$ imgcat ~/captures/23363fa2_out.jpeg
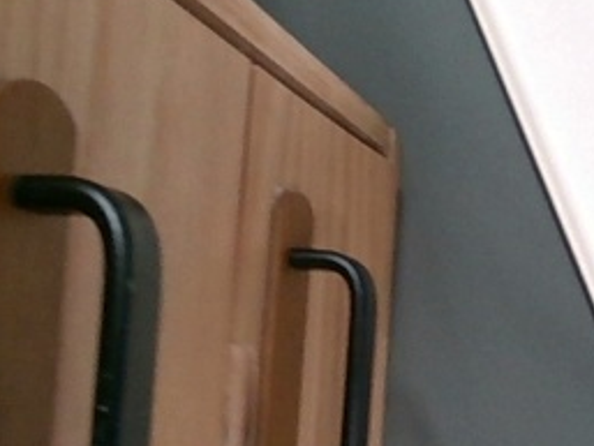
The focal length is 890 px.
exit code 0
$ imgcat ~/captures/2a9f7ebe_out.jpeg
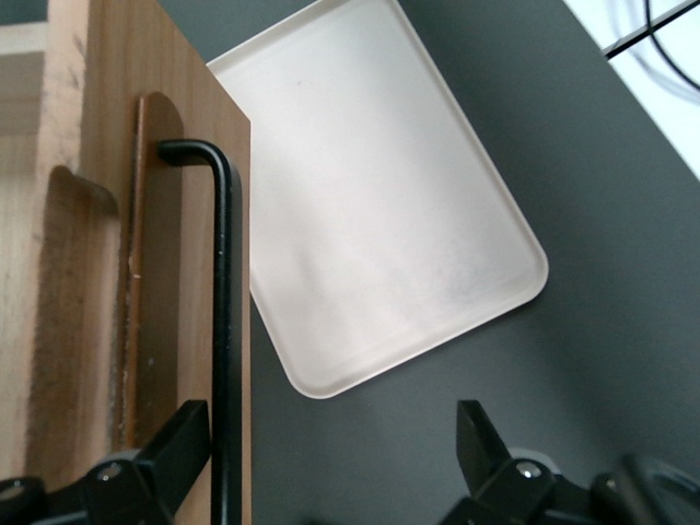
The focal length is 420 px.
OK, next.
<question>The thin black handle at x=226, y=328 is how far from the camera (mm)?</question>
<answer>The depth is 143 millimeters.</answer>
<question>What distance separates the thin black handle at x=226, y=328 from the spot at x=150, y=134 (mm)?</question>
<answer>The distance is about 81 millimeters.</answer>
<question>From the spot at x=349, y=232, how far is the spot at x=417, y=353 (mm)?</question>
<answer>The distance is about 138 millimeters.</answer>
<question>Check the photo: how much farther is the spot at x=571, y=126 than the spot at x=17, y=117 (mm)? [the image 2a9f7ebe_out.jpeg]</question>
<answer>About 174 millimeters further away.</answer>
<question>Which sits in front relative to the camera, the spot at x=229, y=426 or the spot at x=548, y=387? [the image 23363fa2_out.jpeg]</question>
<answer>The spot at x=229, y=426.</answer>
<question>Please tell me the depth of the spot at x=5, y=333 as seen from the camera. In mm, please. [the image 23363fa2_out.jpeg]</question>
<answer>About 184 millimeters from the camera.</answer>
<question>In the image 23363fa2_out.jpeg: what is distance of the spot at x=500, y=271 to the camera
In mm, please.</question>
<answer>Roughly 423 millimeters.</answer>
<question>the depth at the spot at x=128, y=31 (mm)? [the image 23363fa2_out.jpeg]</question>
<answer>Maybe 231 millimeters.</answer>
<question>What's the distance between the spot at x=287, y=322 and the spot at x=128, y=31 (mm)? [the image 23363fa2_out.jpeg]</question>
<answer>Approximately 120 millimeters.</answer>
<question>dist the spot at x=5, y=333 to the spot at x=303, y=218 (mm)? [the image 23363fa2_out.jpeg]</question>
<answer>Just about 157 millimeters.</answer>
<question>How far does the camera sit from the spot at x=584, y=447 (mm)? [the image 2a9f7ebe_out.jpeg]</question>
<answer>That's 374 millimeters.</answer>
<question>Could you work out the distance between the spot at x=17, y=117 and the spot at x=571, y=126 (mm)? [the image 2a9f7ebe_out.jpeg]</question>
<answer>Approximately 448 millimeters.</answer>
